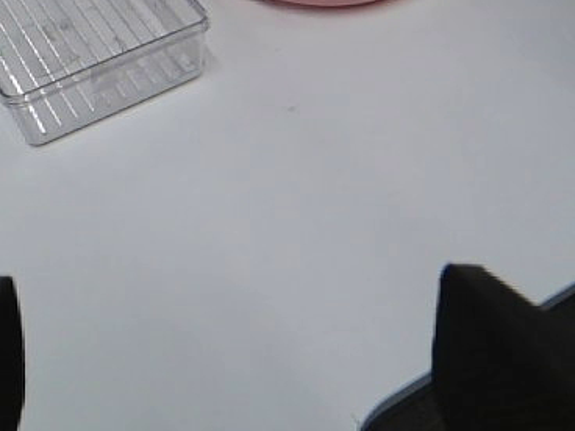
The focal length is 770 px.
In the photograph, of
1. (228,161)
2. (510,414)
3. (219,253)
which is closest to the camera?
(510,414)

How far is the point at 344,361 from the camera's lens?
15.34 inches

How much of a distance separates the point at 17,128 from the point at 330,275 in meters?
0.207

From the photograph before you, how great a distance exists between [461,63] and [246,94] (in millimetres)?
144

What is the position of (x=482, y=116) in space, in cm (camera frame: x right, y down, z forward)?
(11.9, -6.2, 48.5)

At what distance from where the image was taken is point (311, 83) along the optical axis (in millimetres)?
495

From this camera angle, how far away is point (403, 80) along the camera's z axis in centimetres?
50.0

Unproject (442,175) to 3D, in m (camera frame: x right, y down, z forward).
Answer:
(0.089, -0.024, 0.456)

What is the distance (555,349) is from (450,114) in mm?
402

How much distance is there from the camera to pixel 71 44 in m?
0.507

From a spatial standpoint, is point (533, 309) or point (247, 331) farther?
point (247, 331)

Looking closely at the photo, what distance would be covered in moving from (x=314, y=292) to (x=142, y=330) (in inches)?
3.54

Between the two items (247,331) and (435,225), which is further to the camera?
(435,225)

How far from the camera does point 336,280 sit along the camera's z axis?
414 mm

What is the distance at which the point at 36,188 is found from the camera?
439 millimetres

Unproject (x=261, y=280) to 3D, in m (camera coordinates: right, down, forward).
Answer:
(-0.014, 0.034, 0.412)

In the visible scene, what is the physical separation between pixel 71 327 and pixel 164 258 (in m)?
0.060

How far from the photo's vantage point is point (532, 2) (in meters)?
0.548

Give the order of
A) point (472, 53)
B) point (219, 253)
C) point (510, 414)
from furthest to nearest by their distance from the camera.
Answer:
point (472, 53)
point (219, 253)
point (510, 414)

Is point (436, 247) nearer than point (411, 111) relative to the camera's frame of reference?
Yes

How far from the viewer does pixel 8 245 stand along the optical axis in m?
0.417

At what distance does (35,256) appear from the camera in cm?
41.4

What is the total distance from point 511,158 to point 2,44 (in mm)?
338
